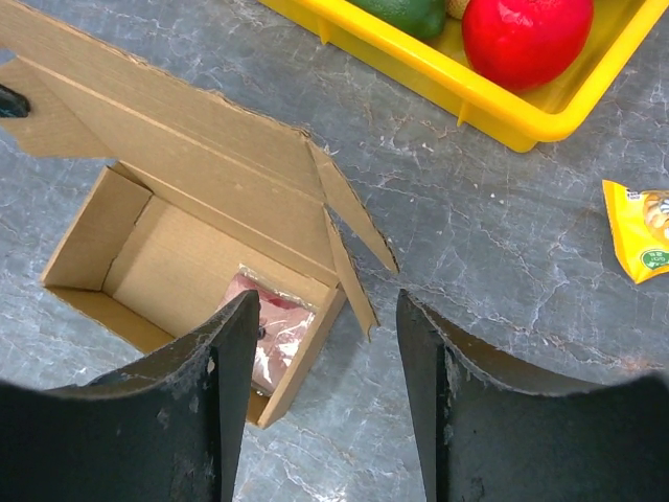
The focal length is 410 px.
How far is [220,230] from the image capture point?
30.6 centimetres

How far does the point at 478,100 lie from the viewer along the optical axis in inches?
9.37

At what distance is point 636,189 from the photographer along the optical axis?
0.27 metres

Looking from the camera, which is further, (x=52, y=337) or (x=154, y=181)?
(x=52, y=337)

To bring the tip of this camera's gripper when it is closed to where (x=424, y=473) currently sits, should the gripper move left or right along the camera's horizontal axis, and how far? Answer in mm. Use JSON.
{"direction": "right", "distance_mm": 27}

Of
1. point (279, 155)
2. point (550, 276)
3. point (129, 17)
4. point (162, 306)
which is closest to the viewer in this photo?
point (279, 155)

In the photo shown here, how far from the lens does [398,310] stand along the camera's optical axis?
0.15 metres

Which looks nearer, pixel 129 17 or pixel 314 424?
pixel 314 424

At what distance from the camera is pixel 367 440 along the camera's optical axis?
0.870ft

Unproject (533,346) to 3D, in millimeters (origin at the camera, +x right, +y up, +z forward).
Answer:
(129, -61, 260)

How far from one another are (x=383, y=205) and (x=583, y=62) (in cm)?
17.3

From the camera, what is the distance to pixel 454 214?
285mm

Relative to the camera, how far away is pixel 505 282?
271mm

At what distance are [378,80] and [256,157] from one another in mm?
199

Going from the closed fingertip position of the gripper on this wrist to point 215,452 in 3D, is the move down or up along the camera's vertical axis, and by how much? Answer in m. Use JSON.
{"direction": "down", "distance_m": 0.028}

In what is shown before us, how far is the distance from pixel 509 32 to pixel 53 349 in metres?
0.39

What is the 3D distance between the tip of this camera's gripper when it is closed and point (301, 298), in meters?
0.14

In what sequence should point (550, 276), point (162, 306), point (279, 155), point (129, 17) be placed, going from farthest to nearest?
point (129, 17), point (162, 306), point (550, 276), point (279, 155)

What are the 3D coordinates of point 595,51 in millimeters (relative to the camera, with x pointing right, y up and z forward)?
(184, 140, 284)

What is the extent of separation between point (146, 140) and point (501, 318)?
0.774ft

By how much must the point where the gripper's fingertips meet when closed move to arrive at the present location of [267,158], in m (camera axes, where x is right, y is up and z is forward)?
(-0.022, 0.052, 0.000)

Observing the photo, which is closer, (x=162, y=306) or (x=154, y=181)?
(x=154, y=181)

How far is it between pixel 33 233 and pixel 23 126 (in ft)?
0.47

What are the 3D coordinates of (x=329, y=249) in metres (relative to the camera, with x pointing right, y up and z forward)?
(-0.001, 0.001, 0.207)

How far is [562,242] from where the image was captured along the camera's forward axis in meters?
0.27

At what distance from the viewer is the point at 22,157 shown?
0.35 m

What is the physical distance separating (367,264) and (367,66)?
6.16 inches
